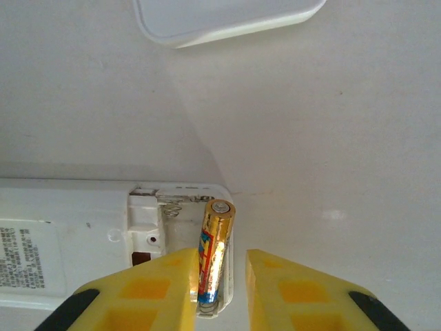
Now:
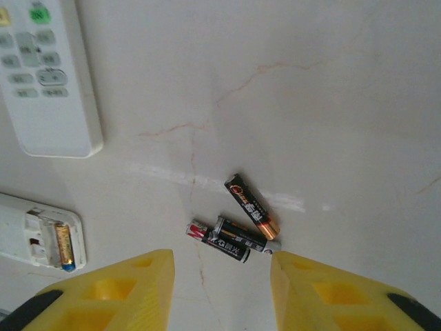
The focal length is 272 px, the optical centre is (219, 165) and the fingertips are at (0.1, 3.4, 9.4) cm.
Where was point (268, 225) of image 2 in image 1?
out of view
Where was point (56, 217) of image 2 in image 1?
[192, 193]
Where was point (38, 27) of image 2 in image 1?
out of view
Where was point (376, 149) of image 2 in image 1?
out of view
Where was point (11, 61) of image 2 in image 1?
out of view
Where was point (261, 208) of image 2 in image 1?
out of view
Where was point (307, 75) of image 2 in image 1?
out of view
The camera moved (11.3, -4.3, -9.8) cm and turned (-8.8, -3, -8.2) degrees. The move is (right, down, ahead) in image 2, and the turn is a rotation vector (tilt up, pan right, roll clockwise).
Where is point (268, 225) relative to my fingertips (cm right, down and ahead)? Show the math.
In image 1: out of view, so can't triangulate
Estimated depth ~ 15.7 cm
Right of the camera = (x - centre x) * depth / focal length = (268 - 219) * 15.7 / 272 = 2.8 cm
Down from the camera = (y - centre y) * depth / focal length = (225 - 165) * 15.7 / 272 = 3.5 cm
From the fingertips = (right, down, depth) - fingertips = (2.8, 3.5, 15.7) - (0.1, 3.4, 9.4) = (2.7, 0.1, 6.3) cm
Is that point where the fingertips would close? no
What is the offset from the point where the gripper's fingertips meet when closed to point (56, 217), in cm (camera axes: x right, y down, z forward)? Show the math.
In image 1: (192, 193)
Lens distortion: small
With the camera's turn undone = (192, 193) rotated by (8.8, 3, 8.2) degrees = (206, 148)
Disparity in x = 206 - 56 = 150 px
Pixels from centre = 206 - 219 = -13 px
Depth = (focal length * move right - pixels from centre * move ahead) / disparity = (272 * 11.3 - (-13) * (-9.8)) / 150 = (3073.6 - 127.4) / 150 = 2946.2 / 150 = 19.6 cm
Right of the camera ~ -11.9 cm
Down from the camera ~ 3.8 cm
From the fingertips = (right, down, depth) - fingertips = (-11.9, 3.8, 19.6) - (0.1, 3.4, 9.4) = (-12.0, 0.4, 10.2) cm
Is that point where the fingertips would close? no
